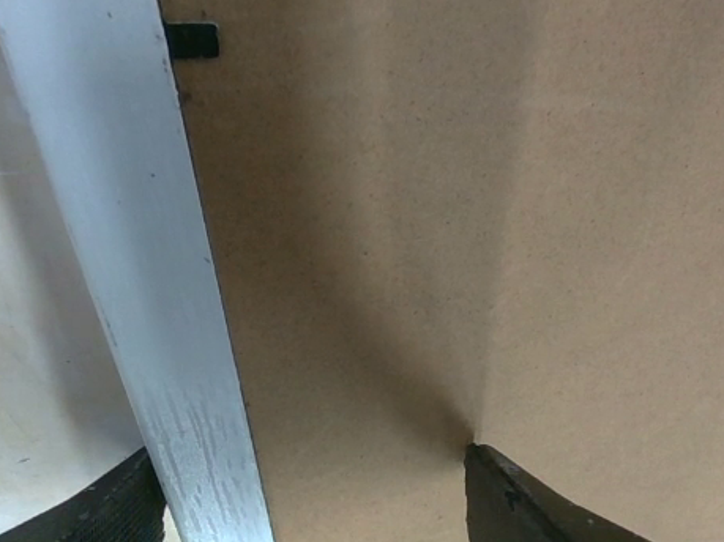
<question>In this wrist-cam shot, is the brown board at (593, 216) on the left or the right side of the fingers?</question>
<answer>right</answer>
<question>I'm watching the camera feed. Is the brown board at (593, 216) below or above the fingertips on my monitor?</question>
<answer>above</answer>
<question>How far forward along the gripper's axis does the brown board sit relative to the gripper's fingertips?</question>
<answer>0.9 inches</answer>
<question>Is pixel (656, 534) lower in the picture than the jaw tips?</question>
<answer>yes</answer>
